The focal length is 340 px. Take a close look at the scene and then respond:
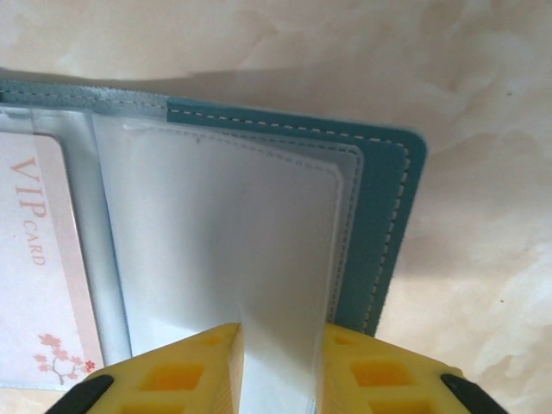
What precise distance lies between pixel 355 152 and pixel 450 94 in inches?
1.14

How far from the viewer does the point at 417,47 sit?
8.0 centimetres

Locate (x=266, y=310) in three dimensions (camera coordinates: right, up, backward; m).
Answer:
(-0.003, -0.028, -0.096)

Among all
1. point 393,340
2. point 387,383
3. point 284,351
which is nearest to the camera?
point 387,383

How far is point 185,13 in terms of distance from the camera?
0.077 m

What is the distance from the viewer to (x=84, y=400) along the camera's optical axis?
0.056 meters

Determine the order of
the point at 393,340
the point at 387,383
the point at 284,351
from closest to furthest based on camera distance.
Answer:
the point at 387,383
the point at 284,351
the point at 393,340

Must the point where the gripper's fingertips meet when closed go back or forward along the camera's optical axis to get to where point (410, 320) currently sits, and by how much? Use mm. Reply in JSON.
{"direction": "forward", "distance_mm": 23}

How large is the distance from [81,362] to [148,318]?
31 mm

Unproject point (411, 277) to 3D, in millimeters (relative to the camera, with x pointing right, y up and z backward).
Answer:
(43, -21, -108)

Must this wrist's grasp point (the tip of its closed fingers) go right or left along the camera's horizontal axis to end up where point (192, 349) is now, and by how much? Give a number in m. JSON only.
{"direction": "left", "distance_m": 0.019}

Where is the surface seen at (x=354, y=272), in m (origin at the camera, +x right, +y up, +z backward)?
(0.021, -0.016, -0.091)

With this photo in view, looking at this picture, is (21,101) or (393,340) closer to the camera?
(21,101)

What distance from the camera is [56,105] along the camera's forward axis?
0.083 meters

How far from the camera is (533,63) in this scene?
8.1 cm

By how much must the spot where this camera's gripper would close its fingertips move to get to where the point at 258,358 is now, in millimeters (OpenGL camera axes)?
(-6, -9, -8)

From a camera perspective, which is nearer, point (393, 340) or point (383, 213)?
point (383, 213)

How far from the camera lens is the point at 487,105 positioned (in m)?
0.085

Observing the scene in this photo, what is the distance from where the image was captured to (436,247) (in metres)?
0.103

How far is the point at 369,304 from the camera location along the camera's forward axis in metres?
0.096

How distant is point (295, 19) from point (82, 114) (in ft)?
0.183

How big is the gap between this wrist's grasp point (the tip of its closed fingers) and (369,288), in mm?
29

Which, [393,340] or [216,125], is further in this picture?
[393,340]

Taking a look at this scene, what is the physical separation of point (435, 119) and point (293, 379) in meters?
0.084

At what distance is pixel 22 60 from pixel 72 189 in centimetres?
3.2

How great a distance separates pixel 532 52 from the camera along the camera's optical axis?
80 millimetres
